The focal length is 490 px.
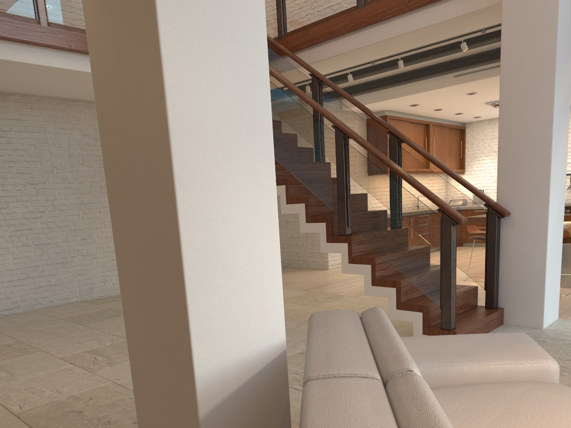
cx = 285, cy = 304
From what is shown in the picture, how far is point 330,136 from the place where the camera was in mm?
4424

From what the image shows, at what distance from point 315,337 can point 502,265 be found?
10.8ft

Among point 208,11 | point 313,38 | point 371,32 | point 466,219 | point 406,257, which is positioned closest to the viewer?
point 208,11

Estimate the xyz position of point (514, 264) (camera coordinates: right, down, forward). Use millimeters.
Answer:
(2091, -362, 4441)

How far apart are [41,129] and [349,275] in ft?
16.5

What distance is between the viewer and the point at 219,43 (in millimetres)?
1570

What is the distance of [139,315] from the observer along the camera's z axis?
1813 millimetres

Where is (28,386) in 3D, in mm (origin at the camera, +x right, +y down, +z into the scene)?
(-1961, 625, 3705)

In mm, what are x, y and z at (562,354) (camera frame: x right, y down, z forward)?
(2106, 377, 3691)

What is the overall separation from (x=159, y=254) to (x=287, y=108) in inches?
140

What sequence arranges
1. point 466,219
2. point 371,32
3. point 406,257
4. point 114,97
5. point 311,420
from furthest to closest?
point 371,32 → point 406,257 → point 466,219 → point 114,97 → point 311,420

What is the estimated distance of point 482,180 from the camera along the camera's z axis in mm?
11246

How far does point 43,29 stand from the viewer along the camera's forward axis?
512cm

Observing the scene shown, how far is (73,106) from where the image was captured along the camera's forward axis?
688 centimetres

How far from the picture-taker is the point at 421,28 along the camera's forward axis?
4830mm

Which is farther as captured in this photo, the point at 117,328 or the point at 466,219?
the point at 117,328

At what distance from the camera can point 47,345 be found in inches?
191

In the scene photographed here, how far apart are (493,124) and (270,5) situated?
676cm

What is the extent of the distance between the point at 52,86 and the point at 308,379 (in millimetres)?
6268

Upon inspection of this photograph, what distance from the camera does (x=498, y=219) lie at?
4412 millimetres

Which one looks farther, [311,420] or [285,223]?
[285,223]

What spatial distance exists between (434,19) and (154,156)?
14.3 feet

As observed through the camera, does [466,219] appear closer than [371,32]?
Yes
